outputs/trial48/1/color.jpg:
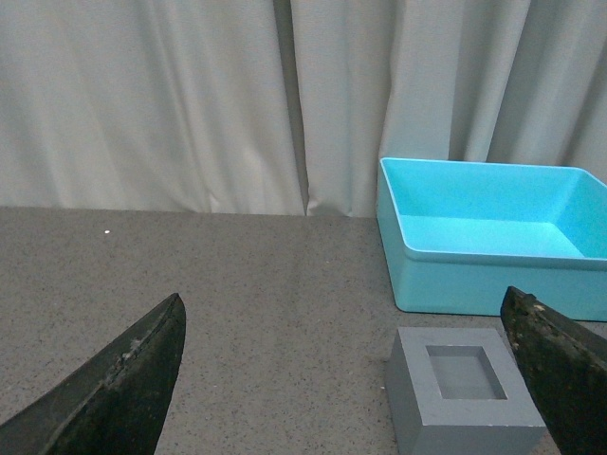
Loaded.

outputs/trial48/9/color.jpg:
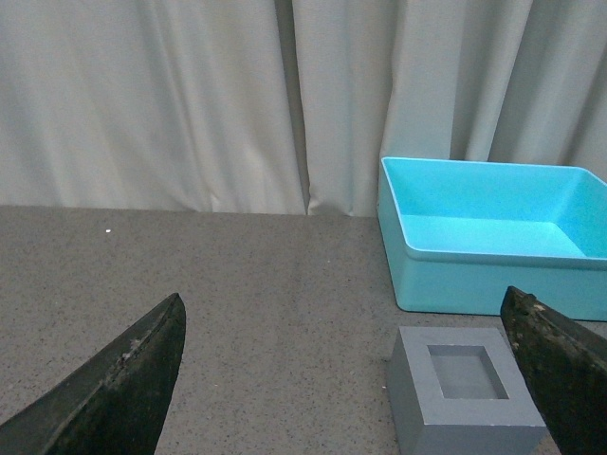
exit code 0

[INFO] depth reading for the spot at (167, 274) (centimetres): 51.2
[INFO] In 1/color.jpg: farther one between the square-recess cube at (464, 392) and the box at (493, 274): box
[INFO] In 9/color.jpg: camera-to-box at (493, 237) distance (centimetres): 59.9
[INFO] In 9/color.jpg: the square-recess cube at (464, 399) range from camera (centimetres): 28.3
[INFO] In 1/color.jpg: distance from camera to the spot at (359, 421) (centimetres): 34.8
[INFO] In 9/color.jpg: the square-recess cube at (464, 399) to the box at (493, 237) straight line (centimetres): 38.2
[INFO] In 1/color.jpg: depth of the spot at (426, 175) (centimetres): 60.7
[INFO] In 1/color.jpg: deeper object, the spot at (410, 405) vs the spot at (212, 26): spot at (212, 26)
